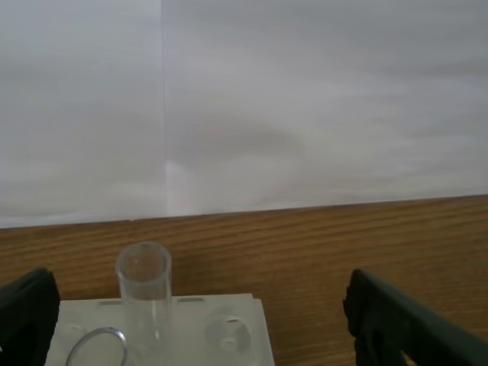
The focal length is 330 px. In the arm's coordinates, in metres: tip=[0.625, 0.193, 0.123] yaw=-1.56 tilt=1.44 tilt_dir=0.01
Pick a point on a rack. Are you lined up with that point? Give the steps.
Rack: at (212, 330)
Where the gripper would land if lowered straight down: (200, 360)
Offset right in the image ≈ 0.005 m
Offset up in the image ≈ 0.012 m
Image right, in the arm's axes = (cos(yaw), sin(yaw)) = (cos(-1.56), sin(-1.56)) = (0.011, -1.000)
Image up, in the arm's axes = (-sin(yaw), cos(yaw)) = (1.000, 0.011)
Move = offset right · image right + offset up · image up = 0.005 · (0.011, -1.000) + 0.012 · (1.000, 0.011) = (0.012, -0.005) m
Target = tip + move = (0.625, 0.193) + (0.012, -0.005) = (0.637, 0.188) m
Distance to move = √(0.012² + (-0.005)²) = 0.013 m
Lined up (within 0.02 m)? 0.013 < 0.02, so yes
